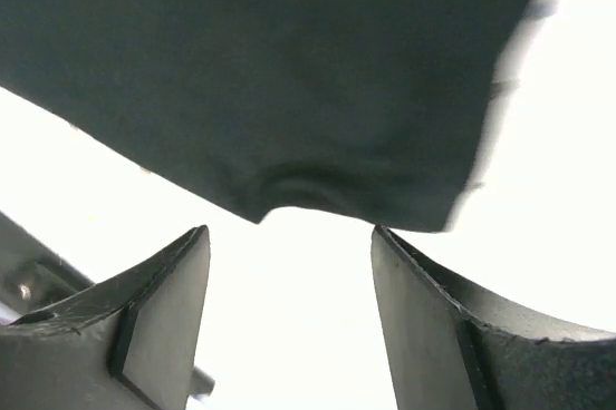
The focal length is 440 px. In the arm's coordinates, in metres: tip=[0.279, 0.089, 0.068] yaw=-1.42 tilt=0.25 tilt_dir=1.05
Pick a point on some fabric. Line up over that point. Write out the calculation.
Fabric: pixel (276, 58)
Spot straight below the gripper: (317, 134)
Gap right in the picture ~ -0.018 m
Gap up in the picture ~ 0.034 m
Picture right, in the arm's axes = (cos(yaw), sin(yaw)) = (cos(-1.42), sin(-1.42)) = (0.150, -0.989)
Picture up, in the arm's axes = (-sin(yaw), cos(yaw)) = (0.989, 0.150)
Move = gap right * picture right + gap up * picture up = -0.018 * (0.150, -0.989) + 0.034 * (0.989, 0.150) = (0.031, 0.023) m
Target = tip + move = (0.279, 0.089) + (0.031, 0.023) = (0.310, 0.112) m
Length of the move = sqrt(0.031**2 + 0.023**2) = 0.039 m
Lined up before the move (within 0.02 m)? 0.039 >= 0.02, so no
